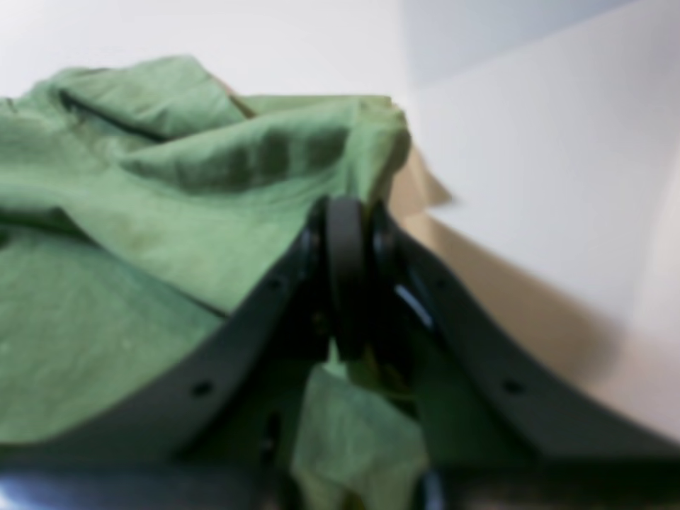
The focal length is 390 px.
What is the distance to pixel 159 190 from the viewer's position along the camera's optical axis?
170mm

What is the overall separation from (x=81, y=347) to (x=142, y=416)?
0.122 meters

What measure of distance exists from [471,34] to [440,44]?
19 mm

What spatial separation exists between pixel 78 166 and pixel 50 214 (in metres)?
0.027

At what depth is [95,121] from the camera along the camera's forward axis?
0.183 m

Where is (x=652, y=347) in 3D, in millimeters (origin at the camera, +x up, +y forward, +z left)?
(-37, 146, -124)

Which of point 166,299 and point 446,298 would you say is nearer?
point 446,298

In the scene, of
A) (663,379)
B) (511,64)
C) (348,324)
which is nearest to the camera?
(348,324)

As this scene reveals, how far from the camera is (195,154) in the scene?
6.39 inches

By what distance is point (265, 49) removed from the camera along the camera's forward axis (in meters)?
0.216

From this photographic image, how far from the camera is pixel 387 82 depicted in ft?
0.661

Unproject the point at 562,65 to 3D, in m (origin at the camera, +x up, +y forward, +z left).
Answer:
(0.100, 0.197, -0.117)

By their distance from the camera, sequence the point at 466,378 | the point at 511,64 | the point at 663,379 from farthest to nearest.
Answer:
the point at 511,64
the point at 663,379
the point at 466,378

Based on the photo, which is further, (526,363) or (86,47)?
(86,47)

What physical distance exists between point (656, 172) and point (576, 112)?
0.046 metres

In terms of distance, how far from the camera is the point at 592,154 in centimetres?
17.7

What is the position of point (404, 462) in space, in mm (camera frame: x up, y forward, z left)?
(-68, 126, -21)

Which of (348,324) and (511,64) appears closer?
(348,324)

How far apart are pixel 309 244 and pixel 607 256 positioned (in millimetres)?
139

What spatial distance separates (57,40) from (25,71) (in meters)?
0.026

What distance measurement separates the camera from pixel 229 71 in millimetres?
212

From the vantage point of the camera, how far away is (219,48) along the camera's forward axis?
0.717 feet

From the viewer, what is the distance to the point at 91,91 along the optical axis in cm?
18.2
